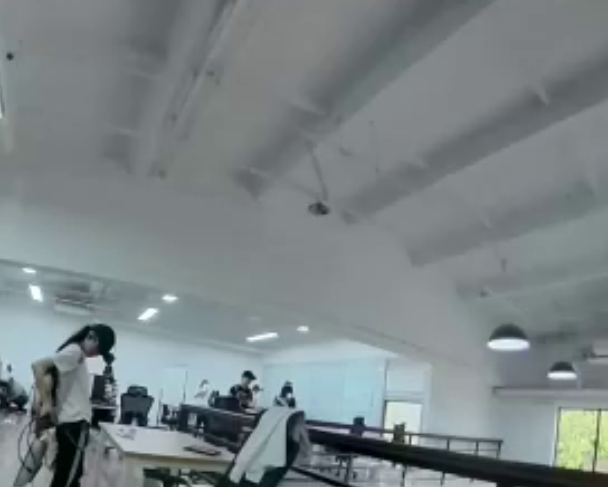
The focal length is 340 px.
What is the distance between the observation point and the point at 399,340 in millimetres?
5390

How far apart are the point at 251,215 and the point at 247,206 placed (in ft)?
0.41

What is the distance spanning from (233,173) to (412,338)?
12.051 feet

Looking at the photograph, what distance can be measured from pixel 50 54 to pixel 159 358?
4.23 metres

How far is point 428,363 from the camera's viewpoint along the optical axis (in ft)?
19.24

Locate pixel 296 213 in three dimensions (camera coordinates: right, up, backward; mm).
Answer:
(-96, 399, -4841)

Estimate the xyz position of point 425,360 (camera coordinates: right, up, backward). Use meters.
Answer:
(2.122, -1.798, -5.804)

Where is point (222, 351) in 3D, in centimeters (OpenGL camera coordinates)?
(-120.3, -166.6, -508.4)

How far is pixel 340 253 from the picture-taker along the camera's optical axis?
201.20 inches

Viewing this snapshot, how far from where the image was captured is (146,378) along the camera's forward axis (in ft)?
14.70

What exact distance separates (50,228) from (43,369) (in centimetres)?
204.0

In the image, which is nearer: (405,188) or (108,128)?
(108,128)

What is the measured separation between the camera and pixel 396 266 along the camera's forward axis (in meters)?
5.72

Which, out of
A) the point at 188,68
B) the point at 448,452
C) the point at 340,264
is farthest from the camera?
the point at 340,264

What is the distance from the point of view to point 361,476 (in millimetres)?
4519

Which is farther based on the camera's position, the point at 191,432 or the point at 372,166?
the point at 372,166

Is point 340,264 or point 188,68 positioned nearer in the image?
point 188,68

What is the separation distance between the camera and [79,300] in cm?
432.4

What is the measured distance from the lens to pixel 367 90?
3183 mm

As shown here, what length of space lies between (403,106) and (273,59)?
4.195 feet

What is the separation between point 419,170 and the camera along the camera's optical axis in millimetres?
4361

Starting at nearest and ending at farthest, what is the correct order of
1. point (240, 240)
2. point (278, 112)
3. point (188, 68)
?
1. point (188, 68)
2. point (278, 112)
3. point (240, 240)

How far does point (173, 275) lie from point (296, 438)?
8.526 ft
